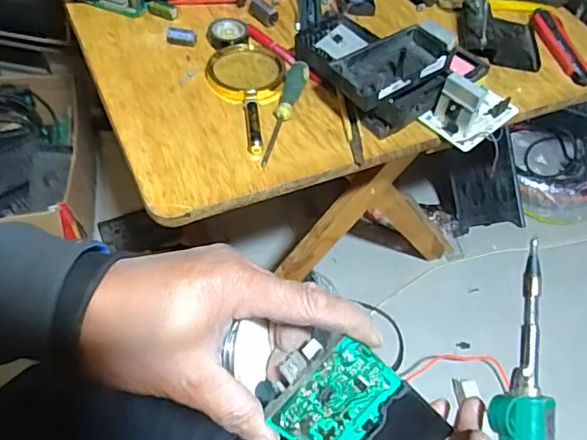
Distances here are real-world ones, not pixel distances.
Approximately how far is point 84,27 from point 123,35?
5.2 centimetres

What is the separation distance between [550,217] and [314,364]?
110.7 centimetres

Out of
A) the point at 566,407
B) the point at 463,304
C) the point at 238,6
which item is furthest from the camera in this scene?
the point at 463,304

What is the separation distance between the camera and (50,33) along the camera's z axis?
112.7 cm

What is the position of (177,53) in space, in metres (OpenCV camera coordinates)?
(-0.139, -0.200, 0.654)

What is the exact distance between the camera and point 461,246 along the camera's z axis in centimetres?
116.4

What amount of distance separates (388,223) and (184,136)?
2.245 feet

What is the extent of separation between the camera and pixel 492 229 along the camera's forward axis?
1198 millimetres

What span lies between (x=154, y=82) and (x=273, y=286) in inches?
16.74

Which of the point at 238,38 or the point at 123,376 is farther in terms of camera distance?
the point at 238,38

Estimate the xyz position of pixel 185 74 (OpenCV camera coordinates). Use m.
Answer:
(-0.125, -0.169, 0.631)

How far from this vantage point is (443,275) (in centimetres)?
111.2

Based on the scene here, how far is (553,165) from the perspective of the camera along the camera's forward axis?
1.316 meters

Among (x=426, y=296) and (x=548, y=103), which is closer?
(x=548, y=103)

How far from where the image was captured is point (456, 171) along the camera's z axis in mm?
1088

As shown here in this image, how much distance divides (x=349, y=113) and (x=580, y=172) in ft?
3.033

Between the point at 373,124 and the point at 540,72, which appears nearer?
the point at 373,124

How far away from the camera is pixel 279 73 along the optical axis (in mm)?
634

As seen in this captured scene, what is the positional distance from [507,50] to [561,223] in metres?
0.673

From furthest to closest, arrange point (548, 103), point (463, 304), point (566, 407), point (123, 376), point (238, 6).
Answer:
1. point (463, 304)
2. point (566, 407)
3. point (238, 6)
4. point (548, 103)
5. point (123, 376)

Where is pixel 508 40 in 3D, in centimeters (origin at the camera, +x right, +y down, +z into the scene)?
(28.3, -23.6, 69.7)

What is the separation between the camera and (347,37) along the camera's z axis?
0.623 metres

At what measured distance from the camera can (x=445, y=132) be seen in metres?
0.590
